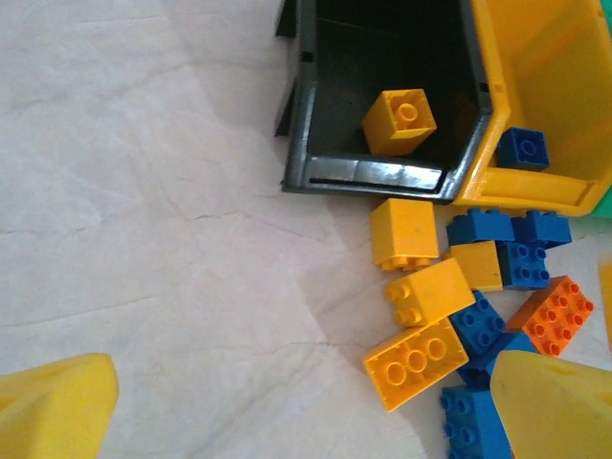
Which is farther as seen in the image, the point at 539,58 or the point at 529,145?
the point at 539,58

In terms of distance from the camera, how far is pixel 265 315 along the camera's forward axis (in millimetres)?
233

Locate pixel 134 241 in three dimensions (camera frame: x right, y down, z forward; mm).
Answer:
(-100, 6, 226)

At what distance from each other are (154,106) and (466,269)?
241 millimetres

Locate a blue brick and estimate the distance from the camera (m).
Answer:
[522, 148], 0.296 m

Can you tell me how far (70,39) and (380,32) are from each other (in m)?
0.241

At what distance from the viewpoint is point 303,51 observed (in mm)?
201

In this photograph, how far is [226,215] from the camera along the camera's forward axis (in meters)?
0.245

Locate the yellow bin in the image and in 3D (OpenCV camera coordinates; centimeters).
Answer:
(535,196), at (17.0, -2.5, 26.9)

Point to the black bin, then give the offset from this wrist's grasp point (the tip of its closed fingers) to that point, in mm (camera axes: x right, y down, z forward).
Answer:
(363,177), offset (39, -69, 146)

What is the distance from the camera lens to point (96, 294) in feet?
0.696

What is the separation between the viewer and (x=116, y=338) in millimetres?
208

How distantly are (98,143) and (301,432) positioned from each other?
0.712 ft

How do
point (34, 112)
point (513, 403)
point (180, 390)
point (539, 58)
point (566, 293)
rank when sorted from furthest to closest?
point (539, 58)
point (566, 293)
point (34, 112)
point (180, 390)
point (513, 403)

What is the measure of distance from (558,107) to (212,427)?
35.1 centimetres

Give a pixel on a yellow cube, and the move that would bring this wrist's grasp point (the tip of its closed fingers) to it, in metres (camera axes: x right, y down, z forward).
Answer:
[400,121], offset (0.067, -0.109, 0.162)

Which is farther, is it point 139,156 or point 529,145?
point 529,145

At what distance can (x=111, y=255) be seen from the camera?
0.220 meters

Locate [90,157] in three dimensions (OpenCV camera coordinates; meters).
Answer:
(-0.132, -0.046, 0.234)

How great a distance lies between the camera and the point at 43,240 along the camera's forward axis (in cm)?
21.3

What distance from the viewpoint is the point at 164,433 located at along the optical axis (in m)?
0.201
